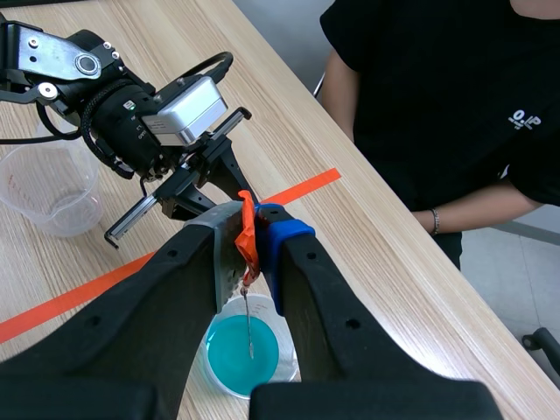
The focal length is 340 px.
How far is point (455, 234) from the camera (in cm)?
74.4
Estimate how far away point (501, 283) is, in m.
1.412
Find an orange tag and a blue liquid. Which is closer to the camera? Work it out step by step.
Orange tag: pixel (246, 242), depth ≈ 11.0 cm
Blue liquid: pixel (240, 372), depth ≈ 36.2 cm
Comparison: 11.0 < 36.2
Closer to the camera: orange tag
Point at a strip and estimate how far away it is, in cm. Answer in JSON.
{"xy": [44, 312], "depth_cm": 36.5}
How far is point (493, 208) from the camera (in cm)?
67.1
